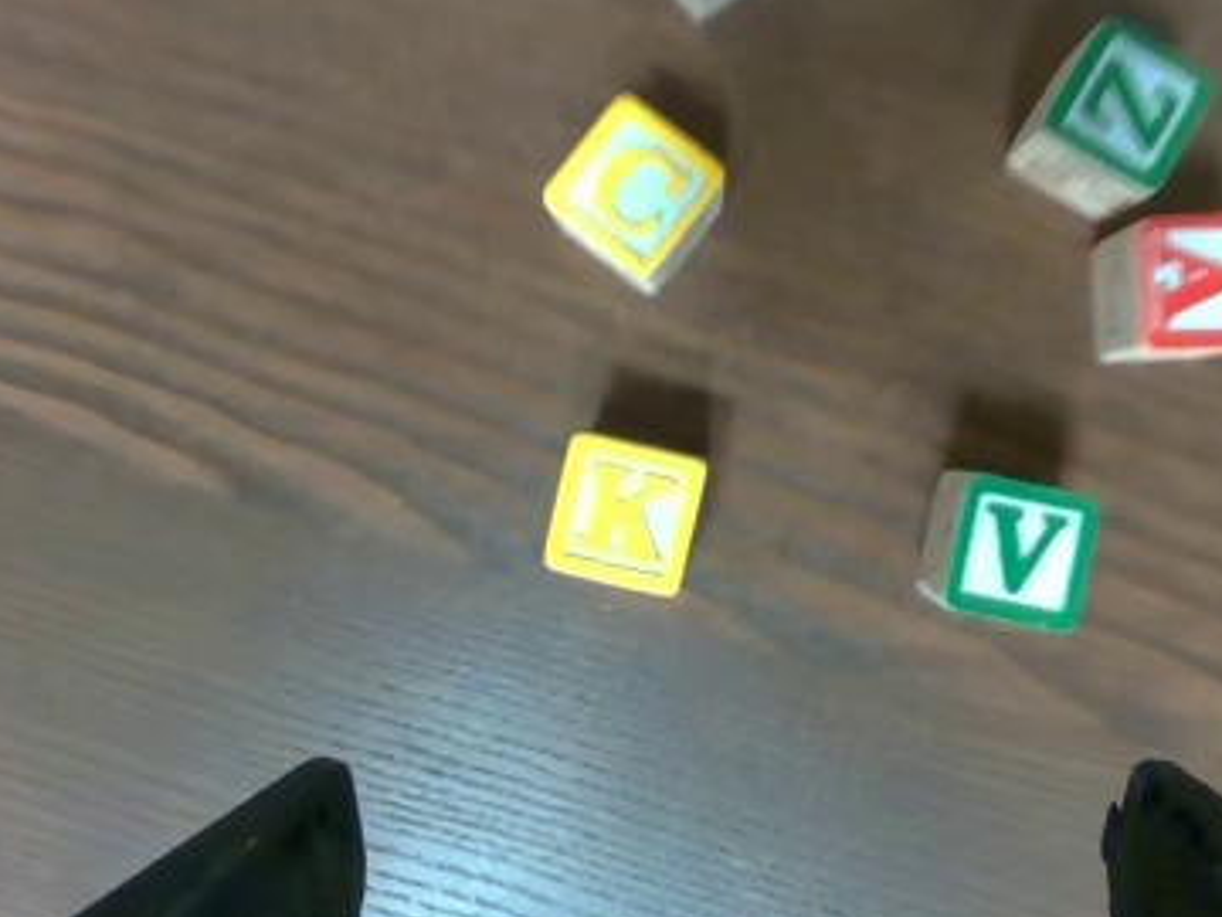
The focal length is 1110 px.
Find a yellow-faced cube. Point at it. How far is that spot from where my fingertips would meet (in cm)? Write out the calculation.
Where the fingertips would meet: pixel (717, 826), depth ≈ 9.5 cm
Yellow-faced cube: pixel (639, 181), depth ≈ 24.0 cm
Forward = object depth - fingertip depth = 24.0 - 9.5 = 14.5 cm
Right of the fingertips ≈ -1.8 cm
Down from the fingertips ≈ -8.9 cm
Straight-line distance = sqrt(forward^2 + right^2 + down^2) = sqrt(14.5^2 + (-1.8)^2 + (-8.9)^2) = 17.1 cm
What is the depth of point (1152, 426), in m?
0.272
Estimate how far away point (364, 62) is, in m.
0.269
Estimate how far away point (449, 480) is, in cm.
26.8
